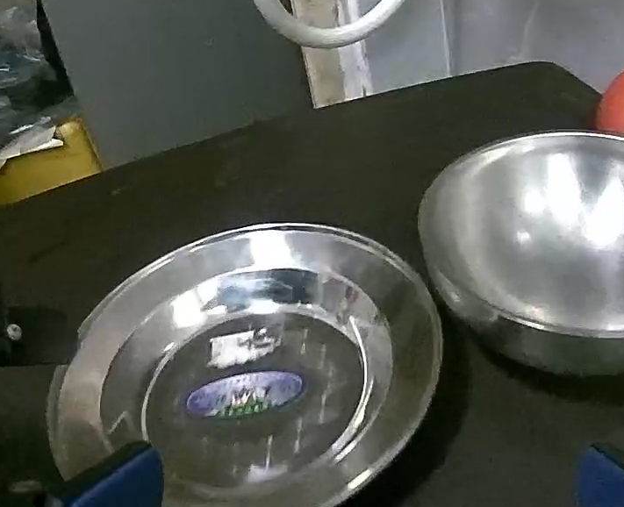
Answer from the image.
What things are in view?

Shiny metal plate, metal bowl, dark table, part of a red object, something yellow, blue gripper tips.

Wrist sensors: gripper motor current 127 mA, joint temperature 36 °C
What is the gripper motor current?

127 mA

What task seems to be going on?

The gripper seems to be reaching for metal dishes on a dark table.

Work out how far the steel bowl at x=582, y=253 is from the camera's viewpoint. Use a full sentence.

From where the picture was taken, the steel bowl at x=582, y=253 is about 259 millimetres away.

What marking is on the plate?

It has a purple-blue oval label in its middle.

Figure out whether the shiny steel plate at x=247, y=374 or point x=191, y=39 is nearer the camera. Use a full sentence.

Weighing point x=191, y=39 against the shiny steel plate at x=247, y=374 for camera distance, the nearer is the shiny steel plate at x=247, y=374.

